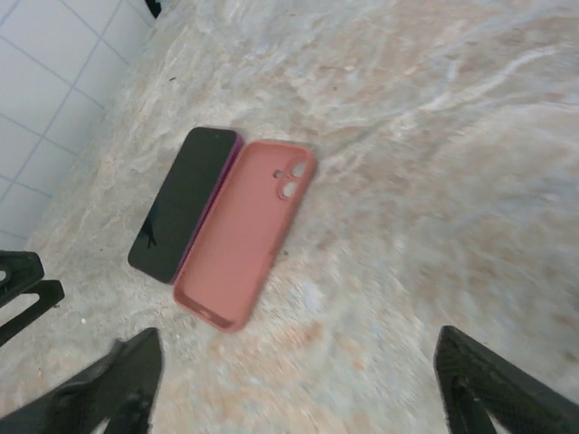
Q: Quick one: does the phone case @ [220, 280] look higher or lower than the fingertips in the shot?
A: higher
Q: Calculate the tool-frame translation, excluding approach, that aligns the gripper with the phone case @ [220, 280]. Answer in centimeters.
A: left: 6.0 cm, down: 9.0 cm
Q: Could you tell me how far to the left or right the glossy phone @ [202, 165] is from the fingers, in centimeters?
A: left: 8.8 cm
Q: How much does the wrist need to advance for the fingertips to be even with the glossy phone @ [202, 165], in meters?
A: 0.241 m
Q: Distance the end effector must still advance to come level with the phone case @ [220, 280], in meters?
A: 0.153 m
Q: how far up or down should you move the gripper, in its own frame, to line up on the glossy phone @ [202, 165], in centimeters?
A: down: 2.6 cm
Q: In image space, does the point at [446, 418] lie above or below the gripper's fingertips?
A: below
